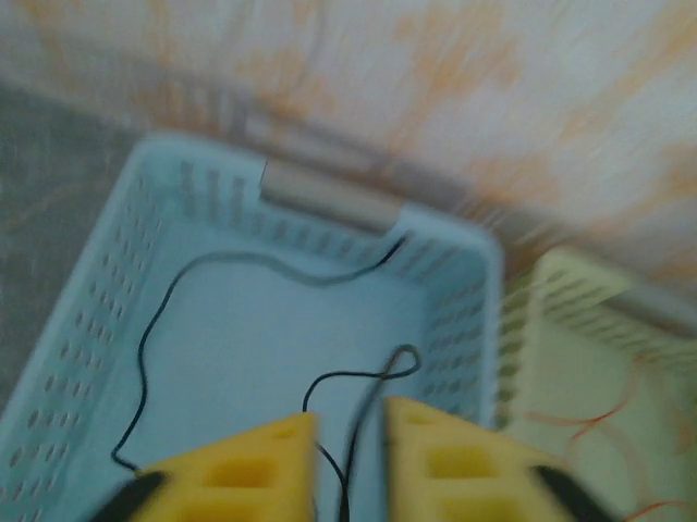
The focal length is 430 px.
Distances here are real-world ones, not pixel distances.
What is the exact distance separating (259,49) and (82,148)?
162 millimetres

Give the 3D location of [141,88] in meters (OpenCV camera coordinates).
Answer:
(-0.128, -0.110, 0.270)

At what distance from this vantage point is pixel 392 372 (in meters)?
0.294

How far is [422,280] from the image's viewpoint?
30.3cm

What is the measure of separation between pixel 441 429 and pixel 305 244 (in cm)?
22.4

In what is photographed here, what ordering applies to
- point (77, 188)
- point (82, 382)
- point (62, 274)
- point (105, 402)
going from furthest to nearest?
point (77, 188)
point (62, 274)
point (105, 402)
point (82, 382)

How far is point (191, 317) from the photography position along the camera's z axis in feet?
0.895

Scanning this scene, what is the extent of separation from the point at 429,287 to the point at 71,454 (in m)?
0.237

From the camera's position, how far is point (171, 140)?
0.222m

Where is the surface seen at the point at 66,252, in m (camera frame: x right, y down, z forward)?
(-0.175, -0.006, 0.270)

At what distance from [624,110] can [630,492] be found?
0.898 feet

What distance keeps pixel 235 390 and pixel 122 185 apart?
137 mm

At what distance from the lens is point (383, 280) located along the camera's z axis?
31.4cm

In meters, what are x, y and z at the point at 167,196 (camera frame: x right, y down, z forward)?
(-0.104, -0.039, 0.252)

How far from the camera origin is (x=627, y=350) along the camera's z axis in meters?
0.333

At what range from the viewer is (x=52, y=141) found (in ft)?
0.955

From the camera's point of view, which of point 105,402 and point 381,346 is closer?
point 105,402

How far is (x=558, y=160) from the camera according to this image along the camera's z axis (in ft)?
0.758

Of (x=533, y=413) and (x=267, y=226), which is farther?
(x=533, y=413)

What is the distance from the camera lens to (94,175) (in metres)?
0.291

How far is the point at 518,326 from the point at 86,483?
25.7 cm

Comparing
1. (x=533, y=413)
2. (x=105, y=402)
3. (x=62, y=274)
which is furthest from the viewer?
(x=533, y=413)

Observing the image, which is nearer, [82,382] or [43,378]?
[43,378]
